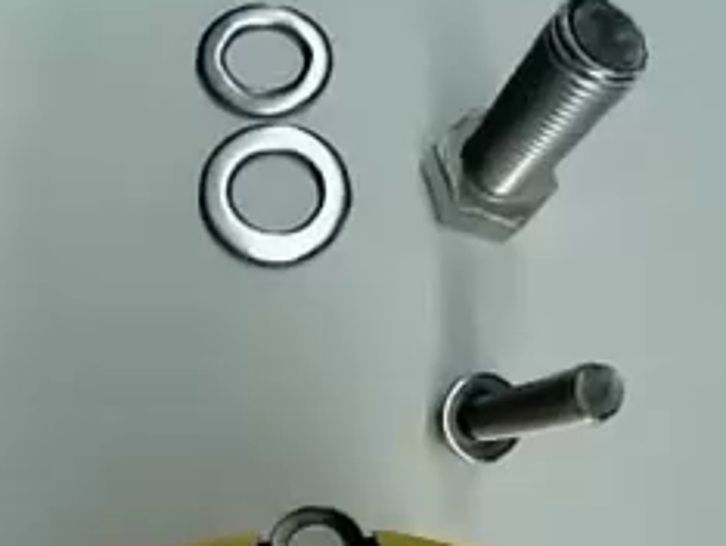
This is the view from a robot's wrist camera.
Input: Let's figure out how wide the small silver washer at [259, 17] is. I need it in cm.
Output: 3.5 cm
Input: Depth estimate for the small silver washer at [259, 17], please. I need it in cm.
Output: 17.4 cm
